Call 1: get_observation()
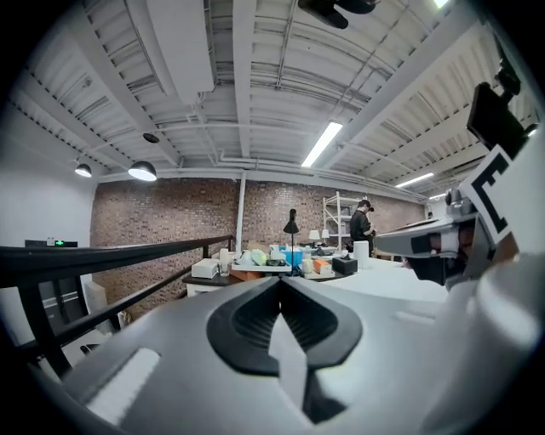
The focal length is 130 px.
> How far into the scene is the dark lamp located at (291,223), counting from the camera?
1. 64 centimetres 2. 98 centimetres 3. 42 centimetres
2. 98 centimetres
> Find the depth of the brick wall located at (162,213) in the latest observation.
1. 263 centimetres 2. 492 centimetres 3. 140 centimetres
1. 263 centimetres
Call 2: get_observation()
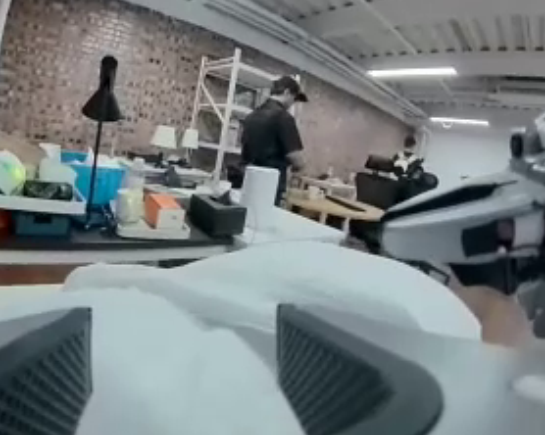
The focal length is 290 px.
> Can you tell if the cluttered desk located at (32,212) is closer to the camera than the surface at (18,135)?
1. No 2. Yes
2. Yes
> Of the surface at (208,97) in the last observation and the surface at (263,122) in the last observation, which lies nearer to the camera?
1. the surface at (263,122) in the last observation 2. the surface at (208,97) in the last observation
1. the surface at (263,122) in the last observation
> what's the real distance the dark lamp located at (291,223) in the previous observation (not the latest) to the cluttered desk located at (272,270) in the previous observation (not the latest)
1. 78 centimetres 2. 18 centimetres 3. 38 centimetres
3. 38 centimetres
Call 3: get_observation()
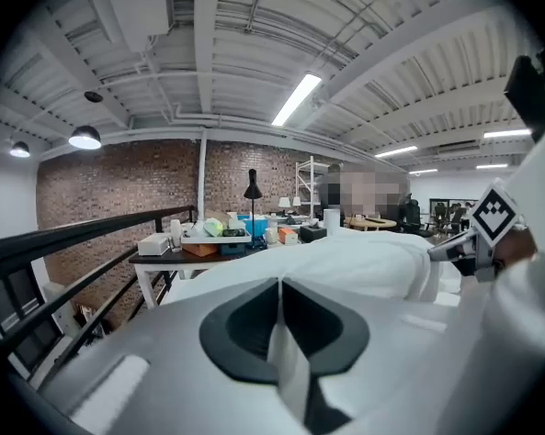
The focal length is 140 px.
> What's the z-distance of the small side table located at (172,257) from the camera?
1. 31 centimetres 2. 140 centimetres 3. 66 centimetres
3. 66 centimetres
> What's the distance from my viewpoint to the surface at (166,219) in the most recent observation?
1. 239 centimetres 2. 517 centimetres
1. 239 centimetres
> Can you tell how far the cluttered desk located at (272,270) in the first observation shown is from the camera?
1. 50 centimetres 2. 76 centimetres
2. 76 centimetres
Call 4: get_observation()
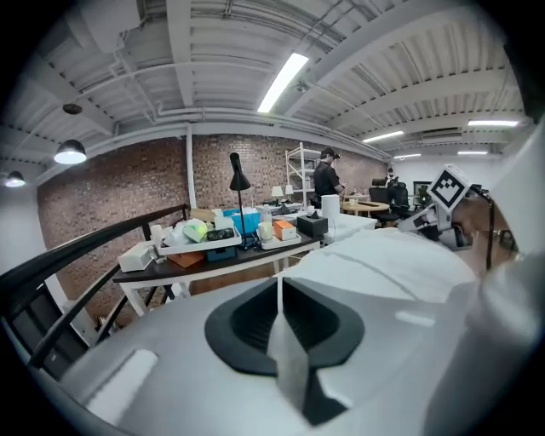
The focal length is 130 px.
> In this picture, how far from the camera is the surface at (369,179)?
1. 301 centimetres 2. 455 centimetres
2. 455 centimetres
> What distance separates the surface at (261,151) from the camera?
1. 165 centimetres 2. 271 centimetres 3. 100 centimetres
2. 271 centimetres
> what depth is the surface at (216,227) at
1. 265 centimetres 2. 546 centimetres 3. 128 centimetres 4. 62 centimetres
4. 62 centimetres
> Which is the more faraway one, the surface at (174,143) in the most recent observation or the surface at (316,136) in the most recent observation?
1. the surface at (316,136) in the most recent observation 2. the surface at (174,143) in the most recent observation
1. the surface at (316,136) in the most recent observation
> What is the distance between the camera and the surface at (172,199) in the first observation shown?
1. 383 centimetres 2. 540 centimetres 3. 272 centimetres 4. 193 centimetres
3. 272 centimetres
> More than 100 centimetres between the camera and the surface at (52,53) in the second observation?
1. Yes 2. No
1. Yes
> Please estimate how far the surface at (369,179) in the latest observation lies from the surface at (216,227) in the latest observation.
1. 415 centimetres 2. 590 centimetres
2. 590 centimetres
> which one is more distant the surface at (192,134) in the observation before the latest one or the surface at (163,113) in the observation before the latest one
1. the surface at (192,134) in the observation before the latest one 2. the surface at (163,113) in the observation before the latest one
1. the surface at (192,134) in the observation before the latest one
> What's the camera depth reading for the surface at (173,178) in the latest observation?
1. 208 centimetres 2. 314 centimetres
1. 208 centimetres
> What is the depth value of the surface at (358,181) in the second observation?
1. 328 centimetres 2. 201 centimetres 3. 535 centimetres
1. 328 centimetres
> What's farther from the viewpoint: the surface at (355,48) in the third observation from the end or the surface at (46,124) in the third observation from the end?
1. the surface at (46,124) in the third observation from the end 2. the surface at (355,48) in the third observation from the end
2. the surface at (355,48) in the third observation from the end
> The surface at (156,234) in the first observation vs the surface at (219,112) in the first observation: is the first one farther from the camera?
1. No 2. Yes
2. Yes
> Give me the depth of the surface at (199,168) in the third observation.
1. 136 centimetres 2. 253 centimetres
2. 253 centimetres
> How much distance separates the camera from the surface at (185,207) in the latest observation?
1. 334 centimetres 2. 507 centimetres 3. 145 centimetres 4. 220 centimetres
4. 220 centimetres
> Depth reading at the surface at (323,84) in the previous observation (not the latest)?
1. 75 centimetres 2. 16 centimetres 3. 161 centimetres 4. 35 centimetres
3. 161 centimetres
